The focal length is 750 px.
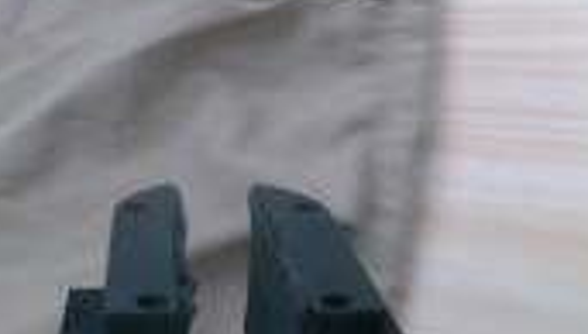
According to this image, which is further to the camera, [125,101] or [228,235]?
[125,101]

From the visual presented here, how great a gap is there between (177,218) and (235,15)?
209 mm

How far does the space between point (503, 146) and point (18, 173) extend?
0.17m

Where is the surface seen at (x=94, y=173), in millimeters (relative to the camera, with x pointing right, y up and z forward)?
(-73, -2, 266)

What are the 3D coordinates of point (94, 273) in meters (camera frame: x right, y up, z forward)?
(-0.064, -0.035, 0.234)

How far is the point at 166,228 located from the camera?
0.309 ft

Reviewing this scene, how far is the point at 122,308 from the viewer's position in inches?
2.96

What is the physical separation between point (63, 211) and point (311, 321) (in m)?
0.20

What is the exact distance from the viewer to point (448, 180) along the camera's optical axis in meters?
0.24

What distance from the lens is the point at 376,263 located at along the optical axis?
220 mm

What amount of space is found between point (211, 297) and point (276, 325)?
133 mm

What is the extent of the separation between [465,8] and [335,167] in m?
0.08

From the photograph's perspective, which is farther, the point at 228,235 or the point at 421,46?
the point at 421,46

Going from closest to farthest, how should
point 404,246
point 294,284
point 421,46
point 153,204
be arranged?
point 294,284 → point 153,204 → point 404,246 → point 421,46

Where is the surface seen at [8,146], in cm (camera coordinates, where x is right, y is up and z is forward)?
(-11.3, 0.9, 28.4)

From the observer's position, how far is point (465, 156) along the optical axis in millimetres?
242

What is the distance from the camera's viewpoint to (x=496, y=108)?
25.3 cm

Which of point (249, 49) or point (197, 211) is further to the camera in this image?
point (249, 49)

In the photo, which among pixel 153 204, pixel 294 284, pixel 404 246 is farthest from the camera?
pixel 404 246

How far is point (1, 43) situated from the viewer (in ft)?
1.06

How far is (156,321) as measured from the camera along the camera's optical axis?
0.247 feet

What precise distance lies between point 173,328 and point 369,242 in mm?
153

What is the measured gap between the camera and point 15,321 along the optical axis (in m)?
0.23
